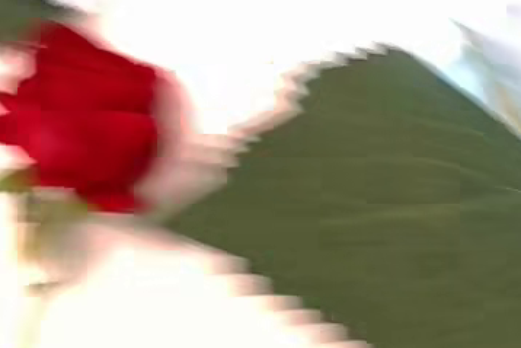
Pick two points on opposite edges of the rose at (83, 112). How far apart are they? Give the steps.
Real size: about 6.7 cm
Edge pixels: (54, 186), (109, 50)
Apparent size = sqrt((109 - 54)^2 + (186 - 50)^2) = 147 px
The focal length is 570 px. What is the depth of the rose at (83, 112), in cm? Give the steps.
Depth = focal length * real size / apparent size = 570 * 6.7 / 147 = 26.0 cm
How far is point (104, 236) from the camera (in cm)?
32.2
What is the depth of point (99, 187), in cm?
25.5
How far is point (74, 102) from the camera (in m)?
0.241
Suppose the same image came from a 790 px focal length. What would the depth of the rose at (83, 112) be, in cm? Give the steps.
Depth = focal length * real size / apparent size = 790 * 6.7 / 147 = 36.0 cm
